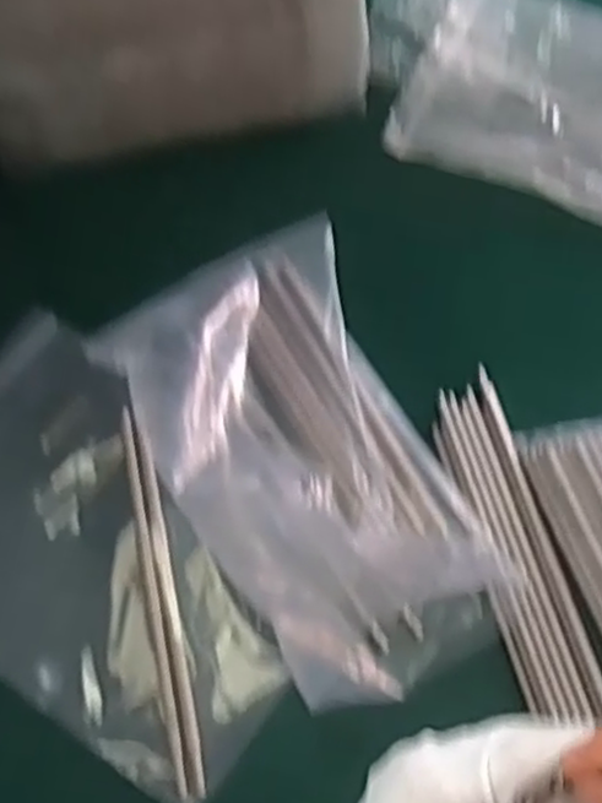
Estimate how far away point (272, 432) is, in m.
0.57
